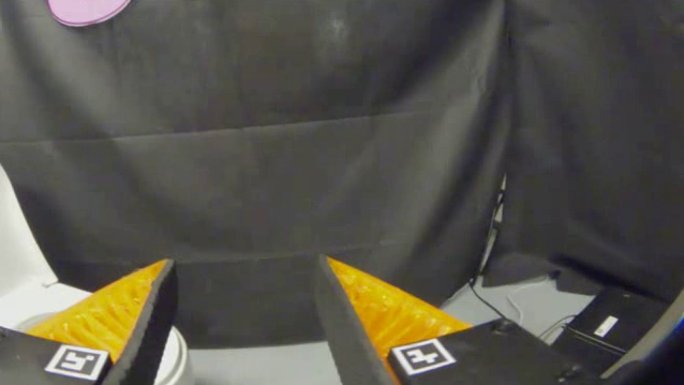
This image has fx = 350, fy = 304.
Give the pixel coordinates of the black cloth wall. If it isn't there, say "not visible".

(242, 159)

